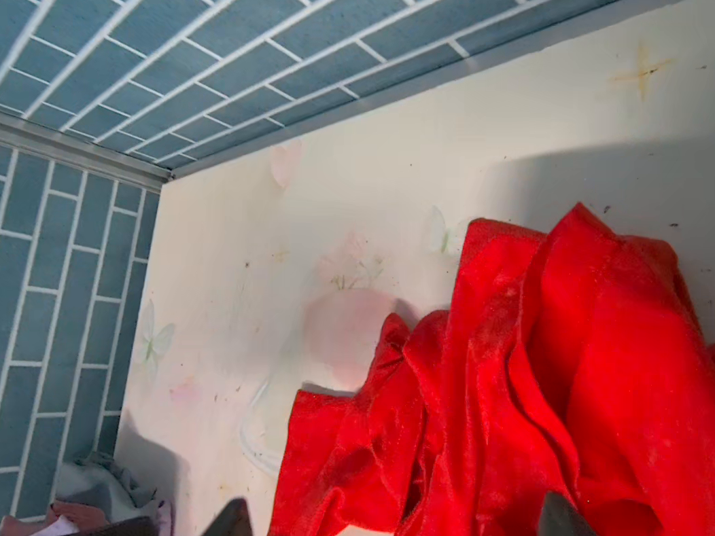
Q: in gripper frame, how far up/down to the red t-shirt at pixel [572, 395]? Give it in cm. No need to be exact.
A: 4 down
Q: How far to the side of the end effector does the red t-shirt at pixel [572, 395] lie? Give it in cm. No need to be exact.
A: 7 right
